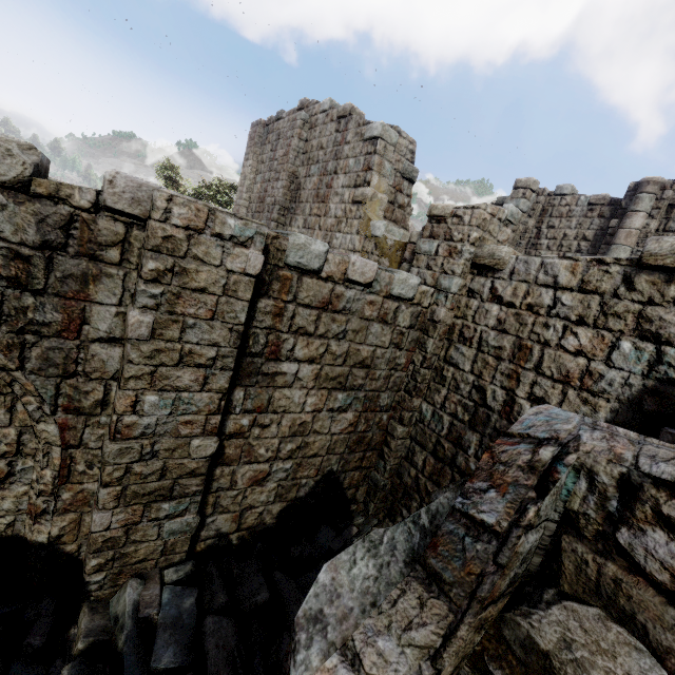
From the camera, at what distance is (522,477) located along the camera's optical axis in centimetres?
121

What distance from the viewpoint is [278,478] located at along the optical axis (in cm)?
624

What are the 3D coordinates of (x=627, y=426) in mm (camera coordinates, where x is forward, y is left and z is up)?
(4629, -3971, -1222)

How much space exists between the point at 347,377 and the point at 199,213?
12.4 feet

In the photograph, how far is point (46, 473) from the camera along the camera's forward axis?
4.16 meters

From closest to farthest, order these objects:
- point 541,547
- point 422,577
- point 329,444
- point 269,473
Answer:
point 541,547, point 422,577, point 269,473, point 329,444

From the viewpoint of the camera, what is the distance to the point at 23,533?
4383 mm

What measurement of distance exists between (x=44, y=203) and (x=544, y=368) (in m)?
6.94

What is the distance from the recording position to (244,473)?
575cm

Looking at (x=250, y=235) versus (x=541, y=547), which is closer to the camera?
(x=541, y=547)

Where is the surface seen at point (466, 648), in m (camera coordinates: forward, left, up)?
(1.15, -0.44, -1.06)

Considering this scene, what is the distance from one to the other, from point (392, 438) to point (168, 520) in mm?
4523

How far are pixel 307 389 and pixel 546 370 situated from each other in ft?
13.1

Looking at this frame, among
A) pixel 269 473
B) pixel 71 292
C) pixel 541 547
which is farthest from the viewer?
pixel 269 473

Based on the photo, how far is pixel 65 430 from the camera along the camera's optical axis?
13.4 feet

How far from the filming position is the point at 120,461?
4.19 m

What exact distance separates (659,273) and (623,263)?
44 cm

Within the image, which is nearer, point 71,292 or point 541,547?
point 541,547

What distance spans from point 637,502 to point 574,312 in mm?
5163

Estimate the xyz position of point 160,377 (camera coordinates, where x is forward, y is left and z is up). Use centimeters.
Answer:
(416, 218, -49)

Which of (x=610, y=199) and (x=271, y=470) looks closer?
(x=271, y=470)

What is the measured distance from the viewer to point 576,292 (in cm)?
532

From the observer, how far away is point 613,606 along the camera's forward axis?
1.08 metres
